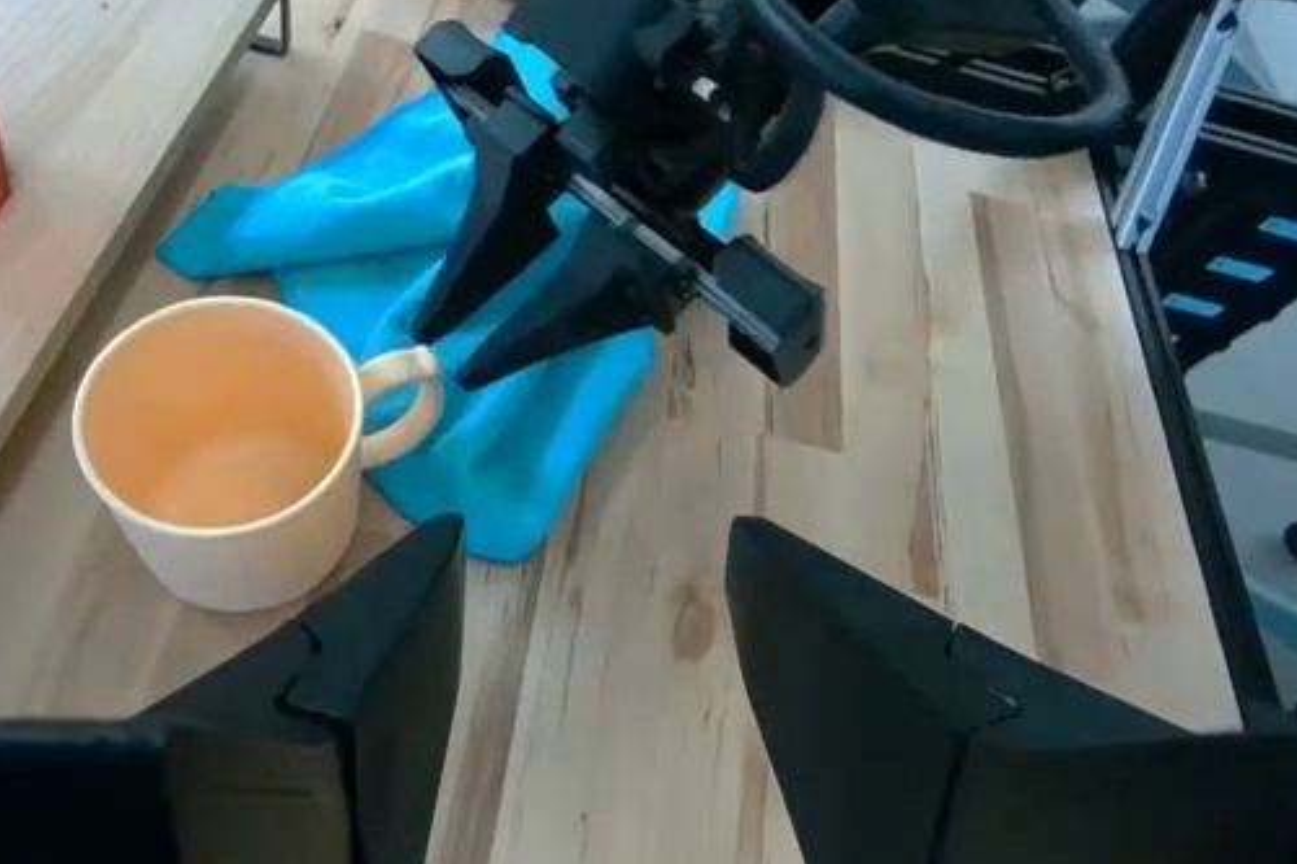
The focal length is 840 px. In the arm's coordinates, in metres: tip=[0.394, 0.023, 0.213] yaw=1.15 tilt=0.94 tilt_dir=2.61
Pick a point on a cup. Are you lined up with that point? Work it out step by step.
Cup: pixel (226, 452)
Spot straight below the gripper: (465, 814)
Gap right in the picture ≈ -0.103 m
Gap up in the picture ≈ 0.124 m
Picture right, in the arm's axes = (cos(yaw), sin(yaw)) = (cos(1.15), sin(1.15)) = (0.408, 0.913)
Picture up, in the arm's axes = (-sin(yaw), cos(yaw)) = (-0.913, 0.408)
Move = gap right · picture right + gap up · picture up = -0.103 · (0.408, 0.913) + 0.124 · (-0.913, 0.408) = (-0.155, -0.043) m
Goal = tip + move = (0.394, 0.023) + (-0.155, -0.043) = (0.239, -0.020) m
Distance to move = √((-0.155)² + (-0.043)²) = 0.161 m
Lined up (within 0.02 m)? 0.161 ≥ 0.02, so no
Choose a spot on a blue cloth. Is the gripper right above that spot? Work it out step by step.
Blue cloth: pixel (348, 227)
Spot straight below the gripper: (465, 814)
Gap right in the picture ≈ -0.071 m
Gap up in the picture ≈ 0.251 m
Picture right, in the arm's axes = (cos(yaw), sin(yaw)) = (cos(1.15), sin(1.15)) = (0.408, 0.913)
Picture up, in the arm's axes = (-sin(yaw), cos(yaw)) = (-0.913, 0.408)
Move = gap right · picture right + gap up · picture up = -0.071 · (0.408, 0.913) + 0.251 · (-0.913, 0.408) = (-0.258, 0.038) m
Goal = tip + move = (0.394, 0.023) + (-0.258, 0.038) = (0.136, 0.061) m
Distance to move = √((-0.258)² + 0.038²) = 0.261 m
Lined up (within 0.02 m)? 0.261 ≥ 0.02, so no
